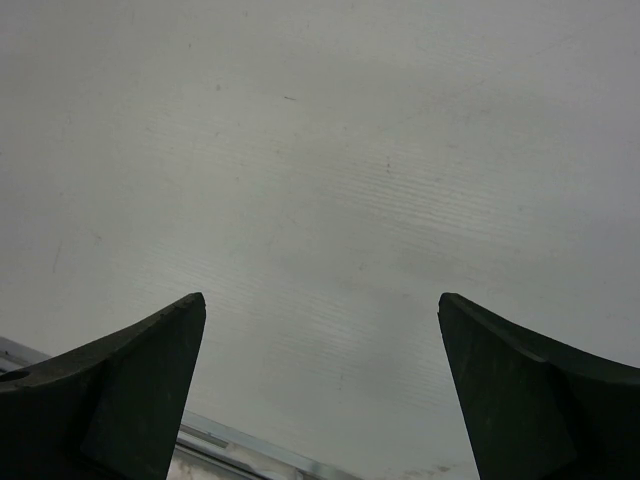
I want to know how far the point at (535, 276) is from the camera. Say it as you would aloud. twenty-eight centimetres
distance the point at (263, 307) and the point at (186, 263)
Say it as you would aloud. eight centimetres
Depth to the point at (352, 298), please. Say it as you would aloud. thirty centimetres
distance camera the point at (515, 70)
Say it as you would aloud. twenty-eight centimetres
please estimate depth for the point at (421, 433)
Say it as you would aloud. twenty-nine centimetres
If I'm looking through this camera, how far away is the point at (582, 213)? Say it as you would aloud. twenty-seven centimetres
